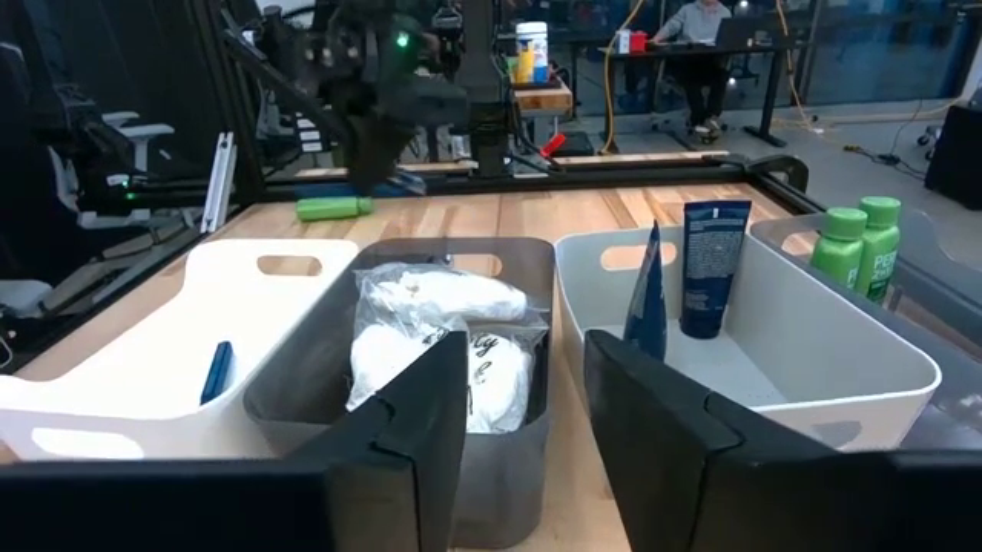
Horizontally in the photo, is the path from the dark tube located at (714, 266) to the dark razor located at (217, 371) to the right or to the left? left
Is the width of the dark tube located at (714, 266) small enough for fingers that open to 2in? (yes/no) yes
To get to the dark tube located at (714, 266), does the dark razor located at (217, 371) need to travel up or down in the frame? up
